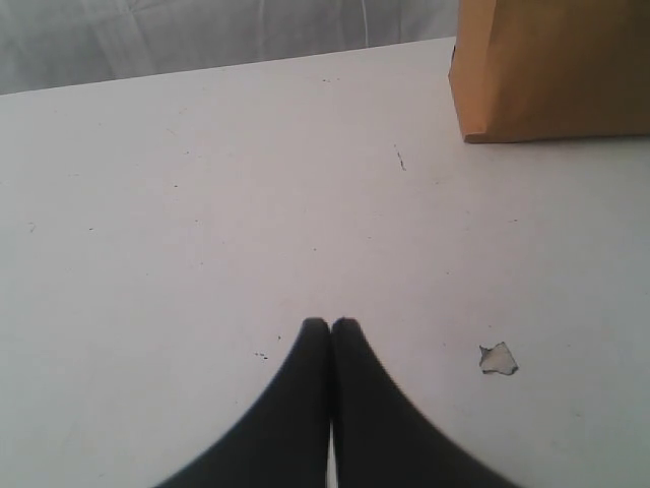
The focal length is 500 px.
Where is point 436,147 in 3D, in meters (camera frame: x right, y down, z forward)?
(0.105, -0.068, 0.465)

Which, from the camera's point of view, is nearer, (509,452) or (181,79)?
(509,452)

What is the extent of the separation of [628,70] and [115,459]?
43.5 centimetres

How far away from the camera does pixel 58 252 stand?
1.344ft

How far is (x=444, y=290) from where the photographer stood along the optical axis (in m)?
0.34

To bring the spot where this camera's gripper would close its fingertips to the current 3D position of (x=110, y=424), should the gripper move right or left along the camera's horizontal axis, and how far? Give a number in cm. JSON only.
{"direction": "left", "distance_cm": 12.4}

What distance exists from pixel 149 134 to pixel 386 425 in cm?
52.6

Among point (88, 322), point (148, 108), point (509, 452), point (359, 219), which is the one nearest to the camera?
point (509, 452)

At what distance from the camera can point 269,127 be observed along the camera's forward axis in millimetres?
529

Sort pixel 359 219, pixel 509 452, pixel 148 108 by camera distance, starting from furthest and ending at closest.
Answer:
pixel 148 108, pixel 359 219, pixel 509 452

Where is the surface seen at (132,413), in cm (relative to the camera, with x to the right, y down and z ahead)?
(-11.1, 11.1, 29.3)

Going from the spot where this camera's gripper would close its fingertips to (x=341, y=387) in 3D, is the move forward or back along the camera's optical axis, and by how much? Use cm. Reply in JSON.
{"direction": "back", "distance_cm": 3.3}

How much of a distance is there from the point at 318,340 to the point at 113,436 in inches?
9.27

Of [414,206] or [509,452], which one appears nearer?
[509,452]

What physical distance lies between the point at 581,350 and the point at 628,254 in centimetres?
9.4

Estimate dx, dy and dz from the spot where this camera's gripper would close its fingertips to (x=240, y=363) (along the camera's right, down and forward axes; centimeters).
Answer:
(-5.3, 5.6, 19.1)

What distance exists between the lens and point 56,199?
0.47 m

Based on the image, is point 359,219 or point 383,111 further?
point 383,111

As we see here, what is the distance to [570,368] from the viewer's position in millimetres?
285

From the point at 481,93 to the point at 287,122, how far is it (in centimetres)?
20.4

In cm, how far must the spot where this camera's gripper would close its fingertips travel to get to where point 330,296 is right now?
22.4

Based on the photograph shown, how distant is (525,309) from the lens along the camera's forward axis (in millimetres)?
319

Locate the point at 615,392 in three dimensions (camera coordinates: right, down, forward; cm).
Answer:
(15.8, 9.2, 27.2)

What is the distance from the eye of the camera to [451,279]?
1.128ft

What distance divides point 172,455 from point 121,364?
0.250ft

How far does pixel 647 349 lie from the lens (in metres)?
0.29

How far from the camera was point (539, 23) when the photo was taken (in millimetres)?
364
